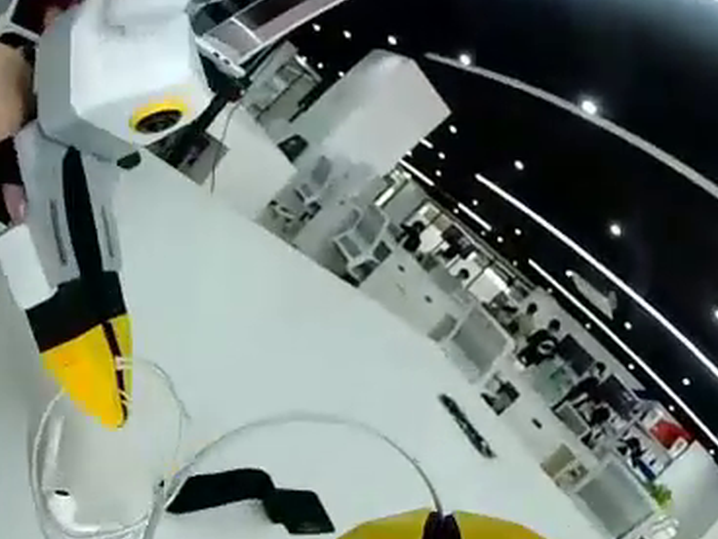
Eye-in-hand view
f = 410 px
between point column 110, row 145 and point column 354, row 223 which is further from camera
Tell me briefly. -> Probably point column 354, row 223.
what depth is point column 422, row 239 at
Tell me briefly. -> I'd estimate 4.80 m.
Tell me the distance from the camera to point column 414, row 75. Tell me briefly. -> Roughly 4.41 m from the viewpoint.
